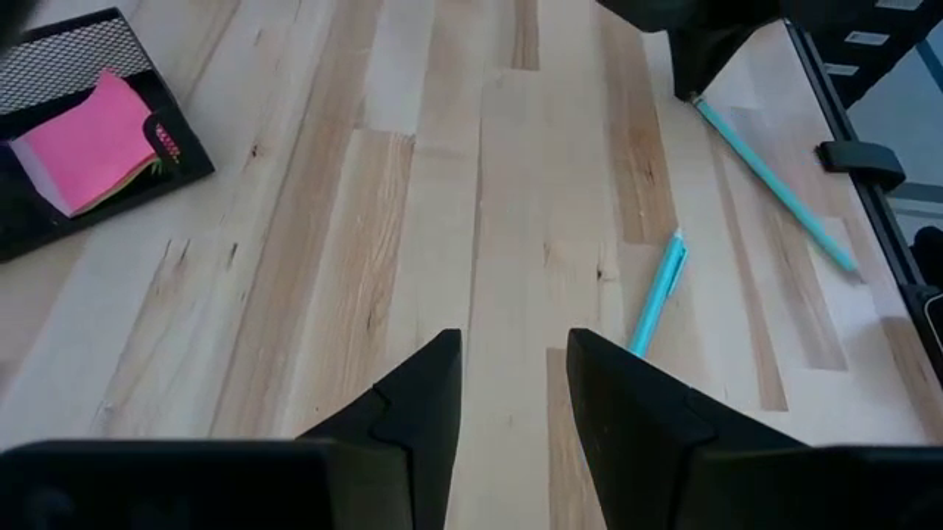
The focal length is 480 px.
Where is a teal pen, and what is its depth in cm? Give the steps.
Pixel: (784, 193)
Endpoints: (698, 99), (855, 273)
Span in pixels = √((855 − 698)² + (273 − 99)²) = 234 px
Physical span ≈ 16.6 cm
Distance = focal length × physical span ÷ span in pixels = 480 × 16.6 ÷ 234 = 34.1 cm
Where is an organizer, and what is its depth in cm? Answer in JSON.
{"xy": [53, 65], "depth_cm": 28.8}
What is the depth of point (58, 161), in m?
0.275
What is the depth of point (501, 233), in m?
0.296
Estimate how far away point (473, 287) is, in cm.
27.6
